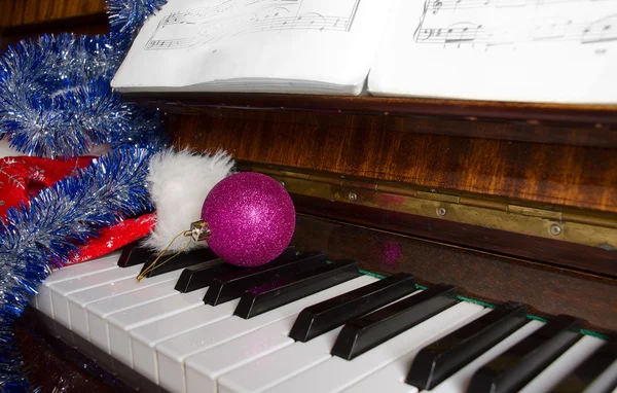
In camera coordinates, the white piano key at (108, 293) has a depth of 50.9 centimetres.
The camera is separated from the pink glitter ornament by 50.7 centimetres.
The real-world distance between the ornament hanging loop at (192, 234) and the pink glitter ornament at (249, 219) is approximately 3.9 centimetres.
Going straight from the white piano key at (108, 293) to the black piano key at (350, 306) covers 15.2 centimetres.
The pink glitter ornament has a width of 5.8 centimetres.
